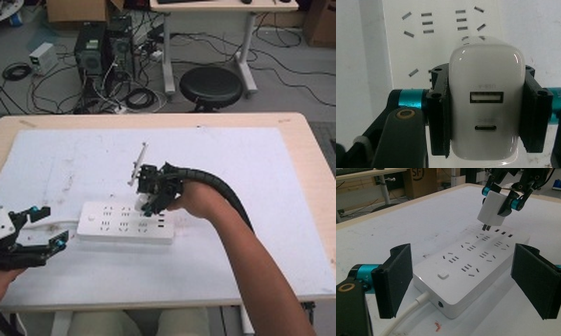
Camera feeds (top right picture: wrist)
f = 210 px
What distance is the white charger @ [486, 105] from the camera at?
0.094 m.
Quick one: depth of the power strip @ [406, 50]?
Its depth is about 0.151 m.
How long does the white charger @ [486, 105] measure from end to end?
I'd guess 0.055 m.
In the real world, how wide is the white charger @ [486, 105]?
It measures about 0.031 m.
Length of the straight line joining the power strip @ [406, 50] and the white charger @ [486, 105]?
Around 0.085 m.
